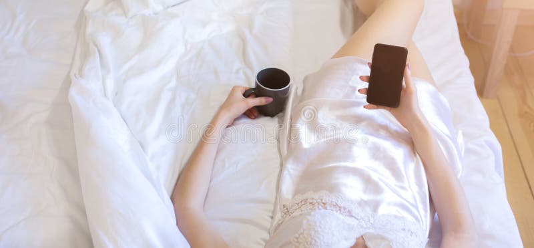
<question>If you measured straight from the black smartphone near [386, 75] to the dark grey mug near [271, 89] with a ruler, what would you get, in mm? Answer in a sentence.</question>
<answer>The Euclidean distance from the black smartphone near [386, 75] to the dark grey mug near [271, 89] measures 295 mm.</answer>
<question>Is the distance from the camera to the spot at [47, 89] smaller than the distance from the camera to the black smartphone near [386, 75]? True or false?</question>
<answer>False.</answer>
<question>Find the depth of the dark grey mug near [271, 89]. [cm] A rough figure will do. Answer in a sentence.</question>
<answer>From where the picture was taken, the dark grey mug near [271, 89] is about 172 cm away.</answer>
